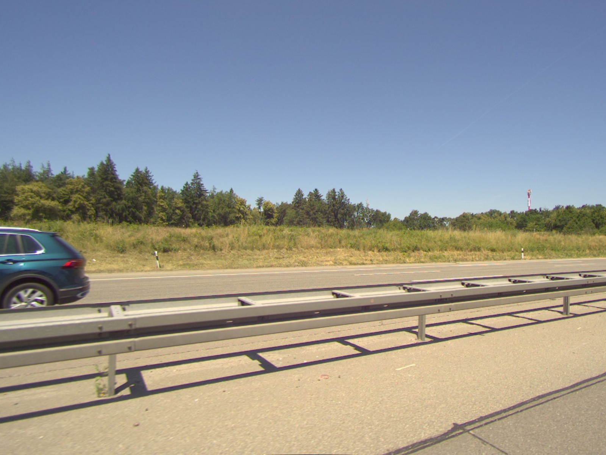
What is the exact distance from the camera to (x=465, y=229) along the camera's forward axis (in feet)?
135

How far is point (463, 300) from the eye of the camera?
527cm

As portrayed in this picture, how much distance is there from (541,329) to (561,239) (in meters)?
53.4

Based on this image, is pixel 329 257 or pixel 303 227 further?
pixel 303 227

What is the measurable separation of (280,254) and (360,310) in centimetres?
2157

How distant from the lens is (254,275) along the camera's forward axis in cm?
1600

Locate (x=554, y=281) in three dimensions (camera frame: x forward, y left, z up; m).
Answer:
(6.38, -4.41, -0.91)

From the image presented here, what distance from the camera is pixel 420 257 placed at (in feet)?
103

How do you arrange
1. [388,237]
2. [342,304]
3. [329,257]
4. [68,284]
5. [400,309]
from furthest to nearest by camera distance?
[388,237], [329,257], [68,284], [400,309], [342,304]

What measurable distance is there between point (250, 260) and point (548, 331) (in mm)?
19816

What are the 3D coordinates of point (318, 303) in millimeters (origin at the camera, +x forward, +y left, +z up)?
(4078, -169, -806)

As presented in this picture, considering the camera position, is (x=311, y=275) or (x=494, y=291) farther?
(x=311, y=275)

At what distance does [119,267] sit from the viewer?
740cm

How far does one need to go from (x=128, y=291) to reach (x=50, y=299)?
50.0 inches

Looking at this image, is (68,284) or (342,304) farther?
(68,284)

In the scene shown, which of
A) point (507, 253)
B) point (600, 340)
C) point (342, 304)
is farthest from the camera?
point (507, 253)

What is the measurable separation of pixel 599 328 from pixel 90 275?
352 inches

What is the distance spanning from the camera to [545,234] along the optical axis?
49432mm

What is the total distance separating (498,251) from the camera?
126ft

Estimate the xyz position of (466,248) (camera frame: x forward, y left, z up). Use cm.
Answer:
(3675, -1639, -200)

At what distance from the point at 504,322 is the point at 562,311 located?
206 centimetres

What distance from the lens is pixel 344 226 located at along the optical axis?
33.8 metres

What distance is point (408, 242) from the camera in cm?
3321
